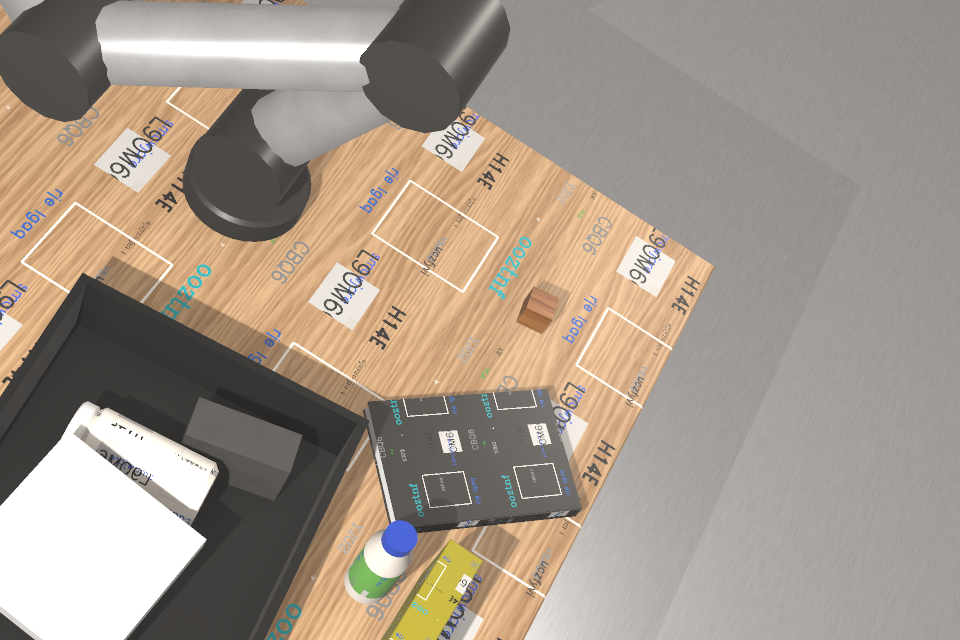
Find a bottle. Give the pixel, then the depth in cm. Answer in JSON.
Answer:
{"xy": [381, 562], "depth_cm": 143.8}

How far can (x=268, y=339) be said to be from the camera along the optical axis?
1615mm

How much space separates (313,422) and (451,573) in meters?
0.207

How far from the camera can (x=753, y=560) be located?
8.546 ft

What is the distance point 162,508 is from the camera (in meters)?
1.389

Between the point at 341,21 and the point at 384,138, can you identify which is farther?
the point at 384,138

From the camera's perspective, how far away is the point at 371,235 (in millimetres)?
1723

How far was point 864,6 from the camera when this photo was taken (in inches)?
134.37

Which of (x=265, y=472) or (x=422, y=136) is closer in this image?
(x=265, y=472)

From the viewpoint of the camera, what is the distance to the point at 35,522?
4.454 ft

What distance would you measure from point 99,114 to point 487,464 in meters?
0.546

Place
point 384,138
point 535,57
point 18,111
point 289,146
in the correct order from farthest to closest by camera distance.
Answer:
point 535,57 > point 384,138 > point 18,111 > point 289,146

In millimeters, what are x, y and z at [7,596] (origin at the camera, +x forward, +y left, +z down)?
(1332, 391, 229)

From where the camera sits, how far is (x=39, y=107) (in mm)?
1461

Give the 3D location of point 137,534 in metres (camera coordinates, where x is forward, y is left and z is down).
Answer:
(1.376, 0.292, 0.183)

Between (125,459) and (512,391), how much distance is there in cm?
42.2

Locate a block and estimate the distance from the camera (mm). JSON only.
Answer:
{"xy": [538, 310], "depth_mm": 1709}

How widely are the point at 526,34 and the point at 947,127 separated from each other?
92.5 cm

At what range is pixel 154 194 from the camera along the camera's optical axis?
5.433 ft
